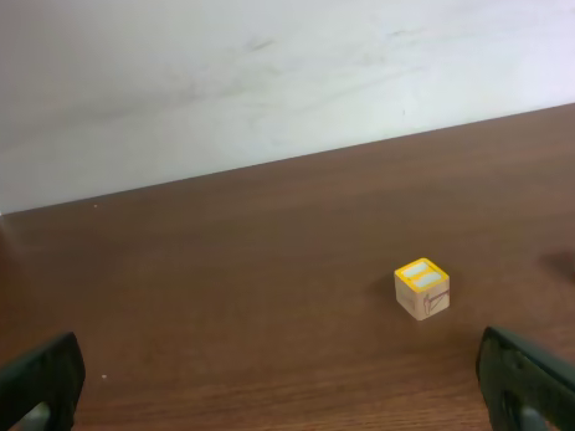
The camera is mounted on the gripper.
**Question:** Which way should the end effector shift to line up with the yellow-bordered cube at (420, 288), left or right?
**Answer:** Right.

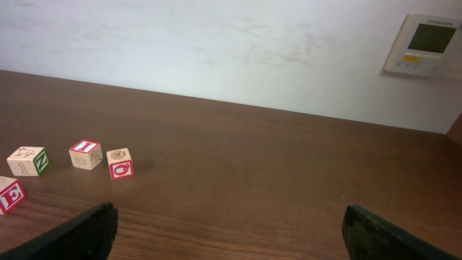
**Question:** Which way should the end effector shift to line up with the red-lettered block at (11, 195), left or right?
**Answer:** Left.

